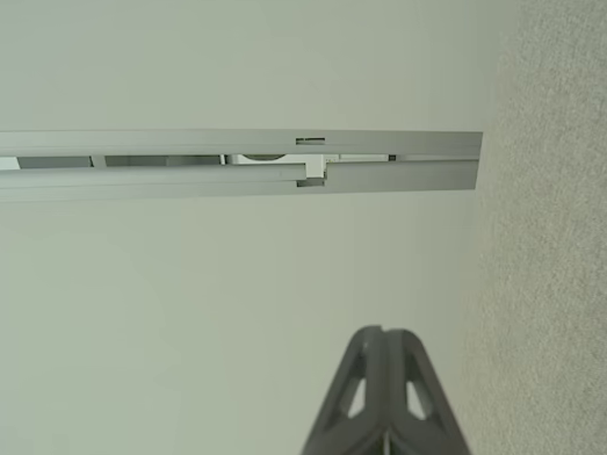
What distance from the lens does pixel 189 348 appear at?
569mm

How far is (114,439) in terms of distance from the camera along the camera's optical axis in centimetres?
60.4

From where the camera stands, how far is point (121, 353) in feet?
1.84

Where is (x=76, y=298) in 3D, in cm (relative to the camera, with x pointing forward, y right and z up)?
(54.1, -20.6, -6.6)

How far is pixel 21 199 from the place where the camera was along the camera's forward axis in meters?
0.50

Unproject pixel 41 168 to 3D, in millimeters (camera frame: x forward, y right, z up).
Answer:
(500, -213, 46)

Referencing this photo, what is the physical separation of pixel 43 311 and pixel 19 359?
6.2 cm

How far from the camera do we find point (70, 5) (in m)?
0.47

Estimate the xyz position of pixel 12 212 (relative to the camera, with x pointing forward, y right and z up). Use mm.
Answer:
(510, -243, 10)

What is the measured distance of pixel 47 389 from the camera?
577mm

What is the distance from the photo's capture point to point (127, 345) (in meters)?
0.56

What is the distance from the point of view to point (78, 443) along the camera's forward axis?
606mm

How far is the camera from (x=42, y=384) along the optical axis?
1.884 feet
